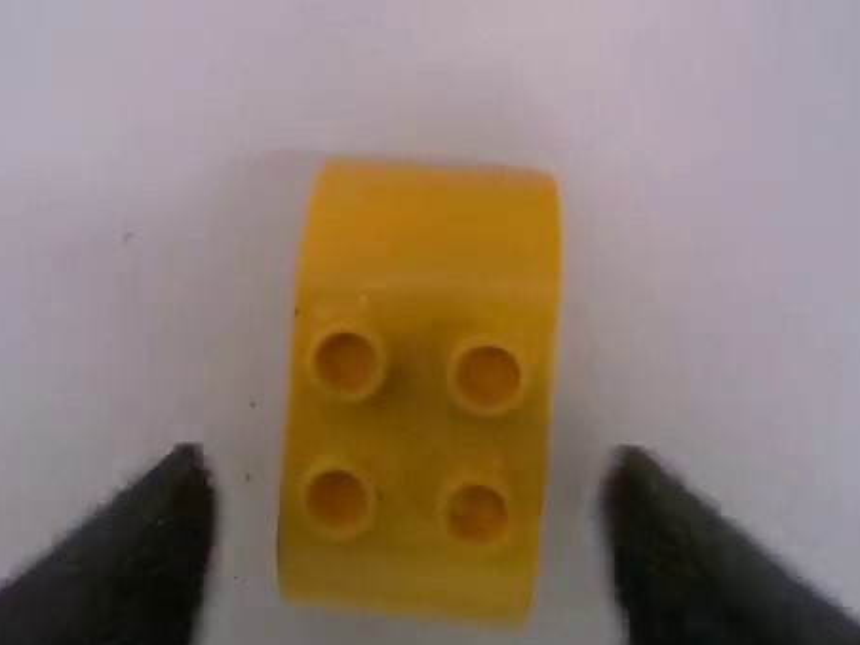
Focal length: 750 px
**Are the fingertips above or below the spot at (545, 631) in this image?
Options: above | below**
above

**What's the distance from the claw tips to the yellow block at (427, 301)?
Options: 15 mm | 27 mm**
27 mm

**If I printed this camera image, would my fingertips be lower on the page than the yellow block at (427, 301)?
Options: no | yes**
yes

